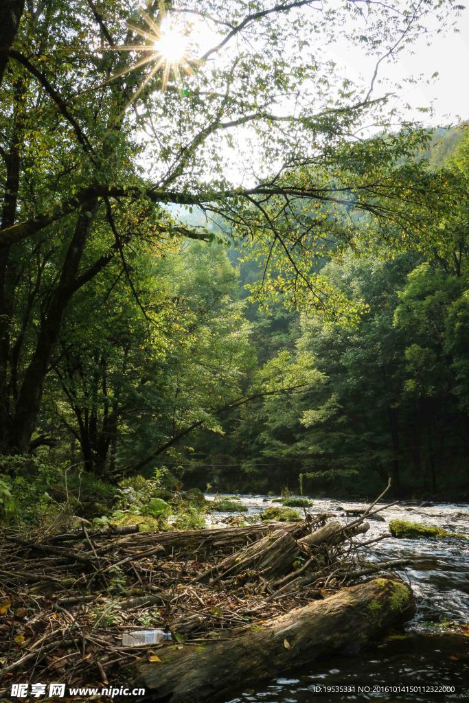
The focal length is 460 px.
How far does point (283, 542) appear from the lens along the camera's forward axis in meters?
5.73

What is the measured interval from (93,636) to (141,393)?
38.5ft

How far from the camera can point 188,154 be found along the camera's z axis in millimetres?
7336

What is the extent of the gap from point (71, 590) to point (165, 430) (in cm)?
2253

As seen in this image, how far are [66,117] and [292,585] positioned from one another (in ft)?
24.6

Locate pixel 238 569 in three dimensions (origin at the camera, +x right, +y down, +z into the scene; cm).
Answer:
(5, 262, 548)

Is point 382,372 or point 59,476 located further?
point 382,372

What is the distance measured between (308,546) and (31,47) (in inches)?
365

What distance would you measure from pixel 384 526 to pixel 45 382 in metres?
11.5

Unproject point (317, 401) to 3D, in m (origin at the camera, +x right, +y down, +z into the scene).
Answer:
(6.57, 3.99, 36.09)

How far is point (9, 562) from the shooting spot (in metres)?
4.91

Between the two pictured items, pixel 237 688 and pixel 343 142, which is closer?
pixel 237 688

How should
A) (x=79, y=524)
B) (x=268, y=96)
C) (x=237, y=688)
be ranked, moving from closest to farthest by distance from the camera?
(x=237, y=688), (x=79, y=524), (x=268, y=96)

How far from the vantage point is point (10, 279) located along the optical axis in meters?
12.5

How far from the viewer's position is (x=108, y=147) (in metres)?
6.65

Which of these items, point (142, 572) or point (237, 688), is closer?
point (237, 688)

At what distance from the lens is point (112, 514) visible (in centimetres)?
896

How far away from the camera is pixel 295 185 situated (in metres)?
9.05

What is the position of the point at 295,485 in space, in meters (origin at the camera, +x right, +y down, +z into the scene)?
(4.81, 10.51, 35.91)

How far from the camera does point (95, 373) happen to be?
14109mm

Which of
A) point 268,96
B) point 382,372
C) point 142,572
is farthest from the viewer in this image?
point 382,372

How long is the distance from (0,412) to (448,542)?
11.8m

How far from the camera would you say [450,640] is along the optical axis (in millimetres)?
5312
